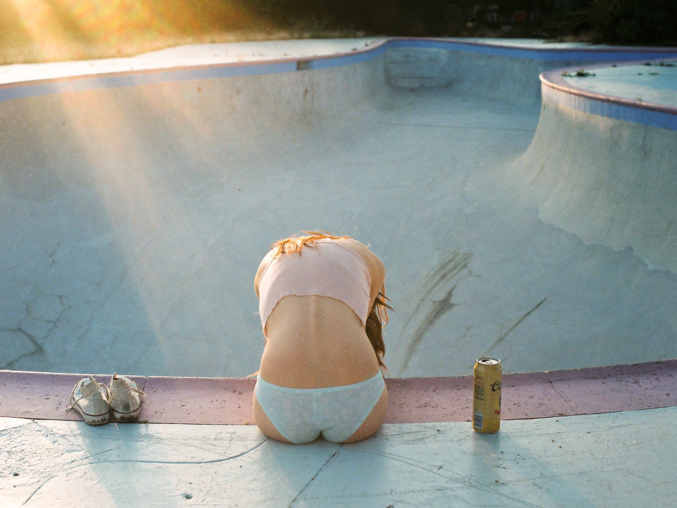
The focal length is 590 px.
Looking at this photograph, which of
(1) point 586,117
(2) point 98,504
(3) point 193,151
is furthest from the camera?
(3) point 193,151

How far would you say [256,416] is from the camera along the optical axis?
8.28 feet

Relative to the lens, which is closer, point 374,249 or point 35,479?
point 35,479

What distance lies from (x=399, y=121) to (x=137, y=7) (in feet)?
33.3

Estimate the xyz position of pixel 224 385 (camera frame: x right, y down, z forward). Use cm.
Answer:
(-58, 68, 305)

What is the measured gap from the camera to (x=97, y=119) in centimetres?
799

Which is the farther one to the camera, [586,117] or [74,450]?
[586,117]

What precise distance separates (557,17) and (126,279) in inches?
761

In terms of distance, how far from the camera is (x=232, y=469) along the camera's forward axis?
2347 mm

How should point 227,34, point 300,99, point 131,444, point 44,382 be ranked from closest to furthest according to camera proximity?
point 131,444, point 44,382, point 300,99, point 227,34

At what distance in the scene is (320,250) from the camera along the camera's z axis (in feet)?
8.10

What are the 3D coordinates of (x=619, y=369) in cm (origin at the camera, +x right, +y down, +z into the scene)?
(145, 59, 304)

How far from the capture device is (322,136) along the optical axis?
11.0 meters

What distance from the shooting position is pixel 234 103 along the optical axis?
10.1m

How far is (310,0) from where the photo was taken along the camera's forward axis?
72.5 ft

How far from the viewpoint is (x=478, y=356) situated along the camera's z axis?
196 inches

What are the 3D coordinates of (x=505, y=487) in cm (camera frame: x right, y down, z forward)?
(61, 86, 217)

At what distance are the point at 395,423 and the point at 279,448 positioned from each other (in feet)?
1.77

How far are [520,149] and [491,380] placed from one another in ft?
25.5

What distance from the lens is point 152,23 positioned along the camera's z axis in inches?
709

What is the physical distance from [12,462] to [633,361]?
4.04 metres

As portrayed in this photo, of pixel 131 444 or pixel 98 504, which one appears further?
pixel 131 444

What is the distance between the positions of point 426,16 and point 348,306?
893 inches
